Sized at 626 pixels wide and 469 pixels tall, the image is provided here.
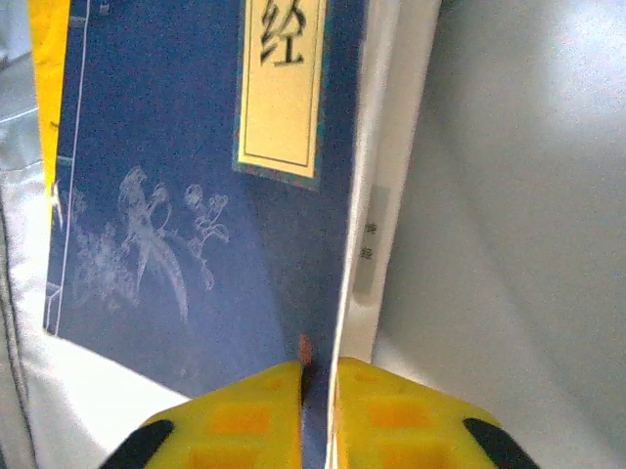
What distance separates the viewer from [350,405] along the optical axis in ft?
0.226

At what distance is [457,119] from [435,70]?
0.017 meters

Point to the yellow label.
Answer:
[285, 88]

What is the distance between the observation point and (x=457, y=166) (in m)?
0.118

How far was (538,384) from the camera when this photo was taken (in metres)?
0.107

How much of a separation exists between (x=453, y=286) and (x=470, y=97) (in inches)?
2.29

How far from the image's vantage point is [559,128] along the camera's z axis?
0.103m

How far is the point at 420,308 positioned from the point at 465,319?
0.045 ft

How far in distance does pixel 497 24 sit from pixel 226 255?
103 millimetres

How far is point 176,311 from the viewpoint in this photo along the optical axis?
12.6 centimetres

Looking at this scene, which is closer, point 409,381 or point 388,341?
point 409,381

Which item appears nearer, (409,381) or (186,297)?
(409,381)

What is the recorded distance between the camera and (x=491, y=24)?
0.361 ft

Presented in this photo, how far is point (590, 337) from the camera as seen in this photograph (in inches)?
4.00

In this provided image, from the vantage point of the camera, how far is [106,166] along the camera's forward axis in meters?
0.135

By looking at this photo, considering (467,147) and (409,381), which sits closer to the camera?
(409,381)

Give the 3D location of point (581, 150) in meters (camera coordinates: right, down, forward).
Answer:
(0.071, -0.022, 0.101)

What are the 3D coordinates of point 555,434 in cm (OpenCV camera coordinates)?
(6.8, 5.6, 10.6)
